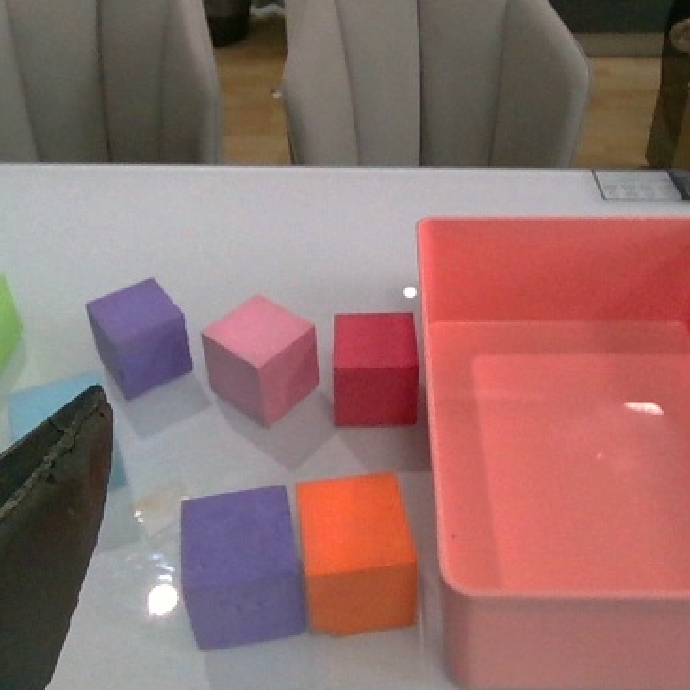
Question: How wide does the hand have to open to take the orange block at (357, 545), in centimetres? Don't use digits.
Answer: six centimetres

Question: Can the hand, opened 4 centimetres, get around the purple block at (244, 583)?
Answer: nope

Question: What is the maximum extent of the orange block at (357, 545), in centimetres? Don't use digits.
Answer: eight centimetres

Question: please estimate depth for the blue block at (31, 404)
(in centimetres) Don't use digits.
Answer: fifty centimetres

